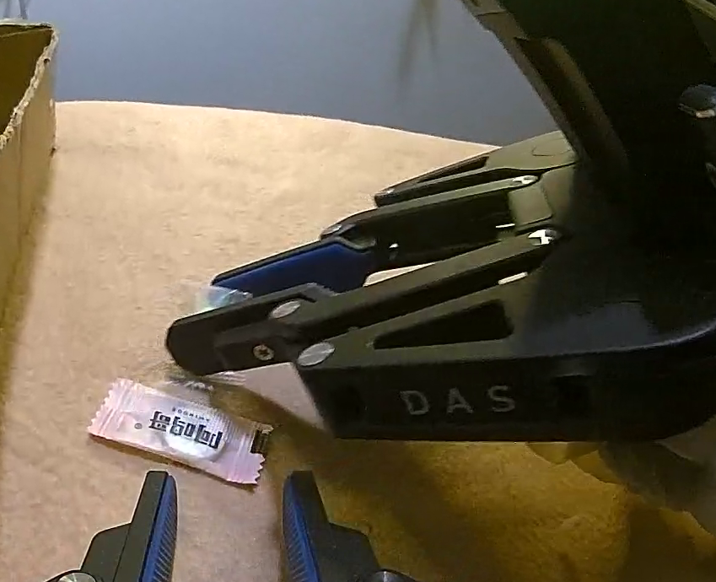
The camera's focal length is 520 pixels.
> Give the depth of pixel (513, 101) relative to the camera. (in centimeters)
Estimated at 88.7 cm.
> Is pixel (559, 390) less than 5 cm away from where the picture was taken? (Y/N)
N
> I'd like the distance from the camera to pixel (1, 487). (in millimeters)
The depth is 100 mm.
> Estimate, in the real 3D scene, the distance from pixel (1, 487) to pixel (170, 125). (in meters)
roughly 0.214 m
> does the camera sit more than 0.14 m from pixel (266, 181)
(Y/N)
Y
